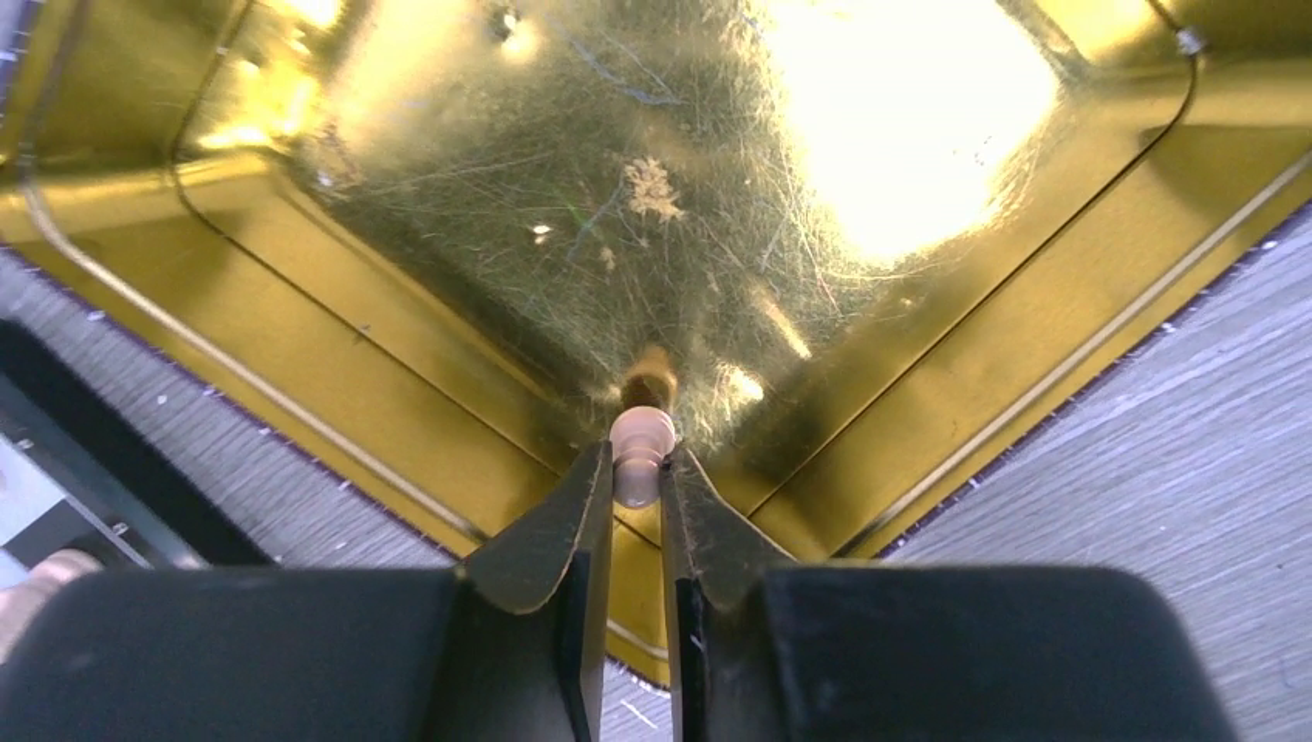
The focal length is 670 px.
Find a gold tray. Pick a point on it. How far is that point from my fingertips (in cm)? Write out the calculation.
Where the fingertips would meet: at (634, 460), depth ≈ 14.9 cm
Gold tray: at (416, 204), depth ≈ 15.8 cm
Forward = object depth - fingertip depth = 15.8 - 14.9 = 0.9 cm
Right of the fingertips ≈ -5.2 cm
Down from the fingertips ≈ -5.9 cm
Total distance = sqrt(forward^2 + right^2 + down^2) = sqrt(0.9^2 + (-5.2)^2 + (-5.9)^2) = 7.9 cm
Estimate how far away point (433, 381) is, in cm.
17.2
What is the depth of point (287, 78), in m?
0.147
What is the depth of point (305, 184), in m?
0.158
